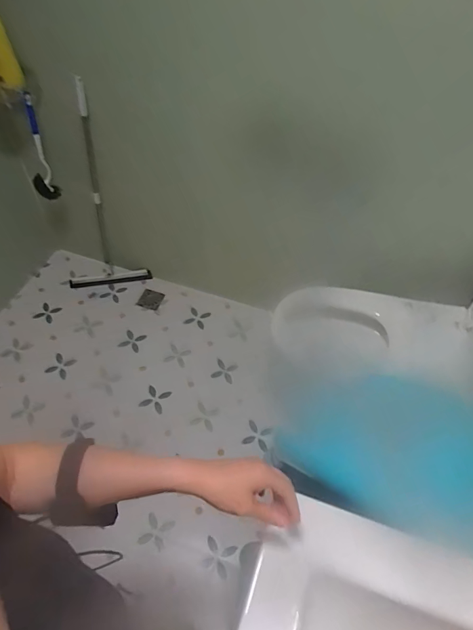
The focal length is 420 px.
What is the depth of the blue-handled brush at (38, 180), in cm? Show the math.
Edge pixels: (23, 93), (57, 199)
Physical size across the view ≈ 36.5 cm
Apparent size = √((57 − 23)² + (199 − 93)²) = 111 px
Depth = focal length × physical size ÷ apparent size = 420 × 36.5 ÷ 111 = 138.1 cm
